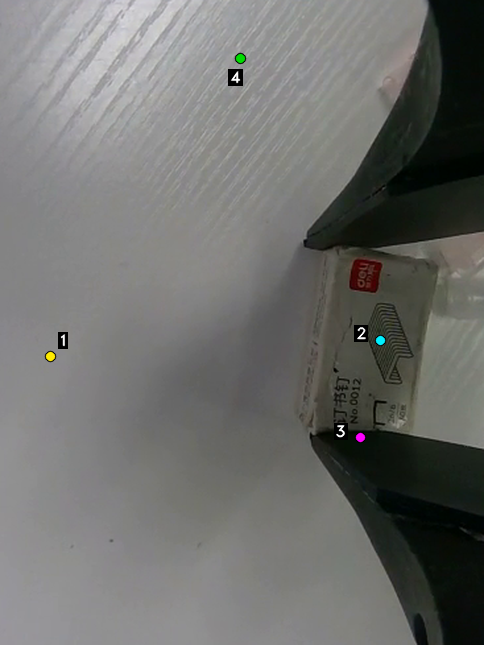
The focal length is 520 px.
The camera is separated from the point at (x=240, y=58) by 5 in.
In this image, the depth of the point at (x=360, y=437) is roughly 5 in.
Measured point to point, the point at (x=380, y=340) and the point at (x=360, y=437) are 1 in apart.
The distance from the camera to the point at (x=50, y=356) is 5 in.
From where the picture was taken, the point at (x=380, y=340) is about 5 in away.
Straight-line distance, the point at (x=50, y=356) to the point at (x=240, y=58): 4 in.
